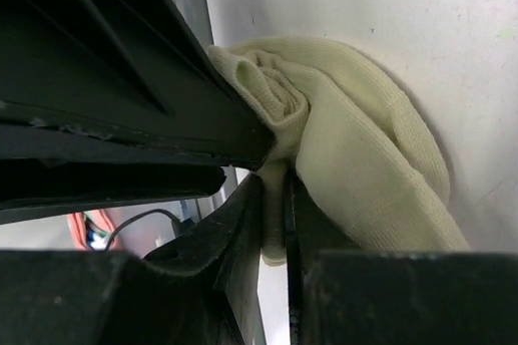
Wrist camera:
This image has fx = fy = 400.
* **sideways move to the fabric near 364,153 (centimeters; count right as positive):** 2.6
